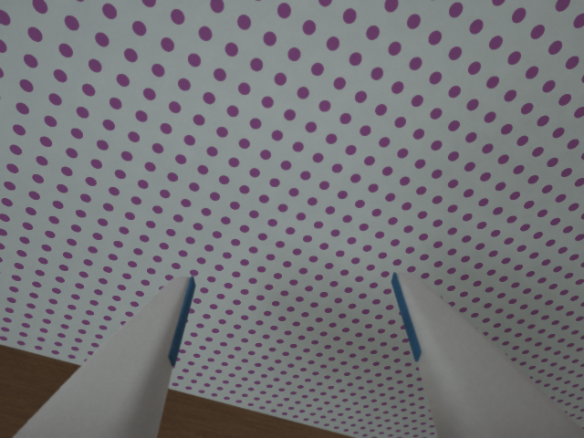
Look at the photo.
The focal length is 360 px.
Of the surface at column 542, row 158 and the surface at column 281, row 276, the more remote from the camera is the surface at column 281, row 276.
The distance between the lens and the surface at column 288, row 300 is 21.0cm.
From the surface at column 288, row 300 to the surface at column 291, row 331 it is 2.9cm.
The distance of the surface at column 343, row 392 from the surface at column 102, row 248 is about 19.9cm.
